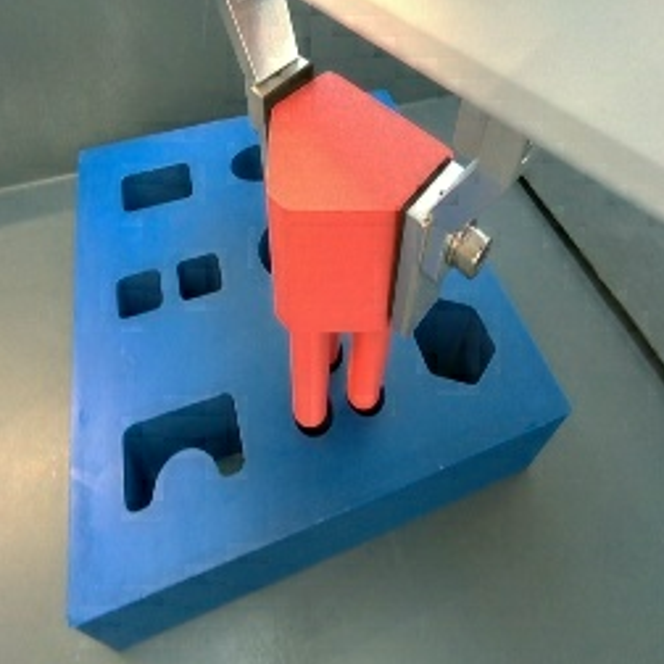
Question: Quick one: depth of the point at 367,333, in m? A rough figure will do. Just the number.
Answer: 0.15

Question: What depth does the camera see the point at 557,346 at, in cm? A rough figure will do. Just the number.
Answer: 28

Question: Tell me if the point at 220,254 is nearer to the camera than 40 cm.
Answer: yes

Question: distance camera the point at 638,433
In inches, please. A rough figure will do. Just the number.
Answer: 10

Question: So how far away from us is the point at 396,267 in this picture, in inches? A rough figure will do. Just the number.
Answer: 5

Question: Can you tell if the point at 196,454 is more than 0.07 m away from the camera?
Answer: yes

